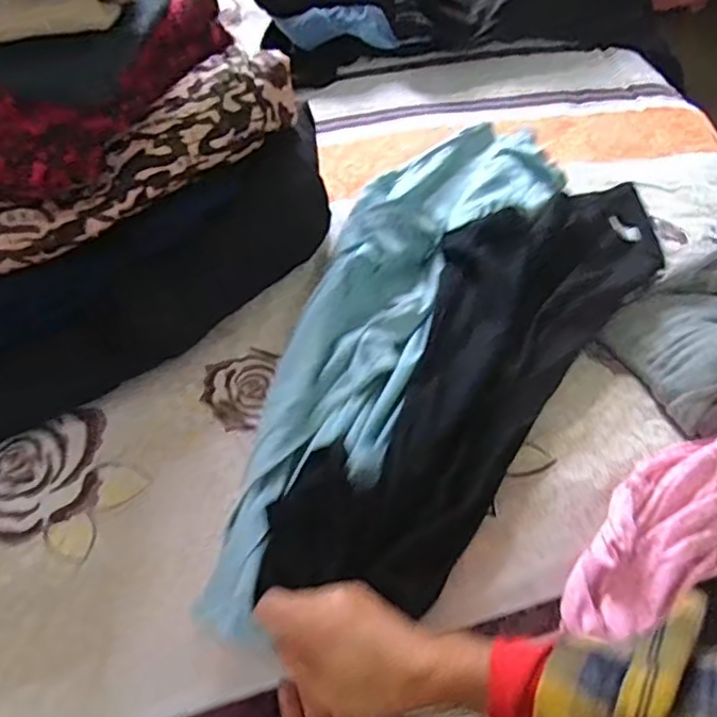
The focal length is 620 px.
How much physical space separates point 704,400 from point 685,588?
0.570 feet

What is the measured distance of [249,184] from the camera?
0.642 meters

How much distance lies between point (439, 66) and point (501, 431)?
66.6 centimetres

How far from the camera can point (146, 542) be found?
505 millimetres

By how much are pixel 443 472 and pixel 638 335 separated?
10.58 inches

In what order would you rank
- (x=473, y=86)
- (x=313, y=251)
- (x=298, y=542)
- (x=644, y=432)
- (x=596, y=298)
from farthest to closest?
(x=473, y=86)
(x=313, y=251)
(x=596, y=298)
(x=644, y=432)
(x=298, y=542)

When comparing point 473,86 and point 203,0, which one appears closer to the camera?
point 203,0

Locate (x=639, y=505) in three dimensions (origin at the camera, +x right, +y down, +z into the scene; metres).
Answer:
(0.227, 0.118, 0.469)

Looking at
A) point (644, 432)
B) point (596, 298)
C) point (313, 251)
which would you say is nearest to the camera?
point (644, 432)

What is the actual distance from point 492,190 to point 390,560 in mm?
472

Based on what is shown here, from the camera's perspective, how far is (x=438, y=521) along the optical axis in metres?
0.464

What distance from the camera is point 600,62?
979 millimetres

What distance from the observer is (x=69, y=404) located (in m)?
0.600

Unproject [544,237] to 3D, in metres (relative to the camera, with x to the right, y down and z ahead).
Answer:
(0.194, -0.123, 0.647)

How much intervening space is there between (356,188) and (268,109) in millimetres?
165

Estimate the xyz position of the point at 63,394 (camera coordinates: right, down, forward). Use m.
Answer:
(-0.259, 0.036, 0.597)

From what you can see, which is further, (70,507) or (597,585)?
(70,507)

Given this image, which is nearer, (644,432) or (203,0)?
(644,432)

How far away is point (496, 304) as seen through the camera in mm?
594

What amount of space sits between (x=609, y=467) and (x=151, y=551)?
383mm

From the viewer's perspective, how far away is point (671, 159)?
32.62 inches

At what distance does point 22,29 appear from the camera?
0.476m

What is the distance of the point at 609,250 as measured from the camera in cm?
68.4
